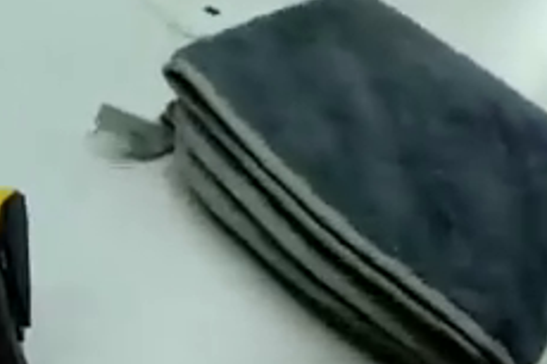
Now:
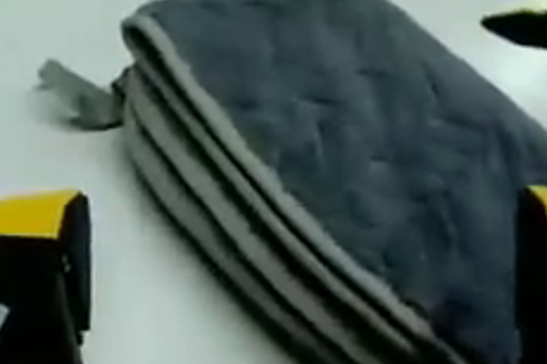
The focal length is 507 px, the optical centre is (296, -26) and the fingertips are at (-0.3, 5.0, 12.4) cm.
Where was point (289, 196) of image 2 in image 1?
[317, 199]
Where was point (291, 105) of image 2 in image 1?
[313, 123]
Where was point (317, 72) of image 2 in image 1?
[333, 90]
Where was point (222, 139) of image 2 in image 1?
[258, 156]
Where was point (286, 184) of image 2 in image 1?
[314, 188]
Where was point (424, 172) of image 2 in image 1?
[428, 167]
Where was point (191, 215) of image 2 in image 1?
[240, 222]
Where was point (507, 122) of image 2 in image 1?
[507, 110]
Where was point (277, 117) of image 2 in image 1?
[302, 134]
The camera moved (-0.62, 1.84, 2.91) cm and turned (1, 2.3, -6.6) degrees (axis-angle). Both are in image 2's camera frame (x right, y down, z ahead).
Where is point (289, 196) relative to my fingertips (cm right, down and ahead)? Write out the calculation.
In image 1: (317, 199)
Lens distortion: noticeable, but triangulation still works here
Without the rotation = (317, 199) rotated by (-1, -2.3, 6.6) degrees = (270, 209)
Shift in x = 270 - 289 = -19 px
Pixels from centre = 270 - 296 = -26 px
Depth = (focal length × move right - pixels from centre × move ahead) / shift = (507 × (-0.62) - (-26) × 2.91) / (-19) = (-314.34 - (-75.66)) / (-19) = -238.68 / (-19) = 12.6 cm
Right of the camera ≈ -0.2 cm
Down from the camera ≈ 5.9 cm
Offset = (right, down, depth) - fingertips = (-0.2, 5.9, 12.6) - (-0.3, 5.0, 12.4) = (0.1, 0.9, 0.2) cm
Between the fingers? yes
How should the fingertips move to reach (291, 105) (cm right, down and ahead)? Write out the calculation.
In image 1: (313, 123)
Lens distortion: too large to triangulate
Estimated depth ≈ 16.5 cm
Right of the camera = (x - centre x) × depth / focal length = (291 - 296) × 16.5 / 507 = -0.2 cm
Down from the camera = (y - centre y) × depth / focal length = (105 - (-26)) × 16.5 / 507 = 4.3 cm
Offset = (right, down, depth) - fingertips = (-0.2, 4.3, 16.5) - (-0.3, 5.0, 12.4) = (0.1, -0.7, 4.1) cm
Between the fingers? no
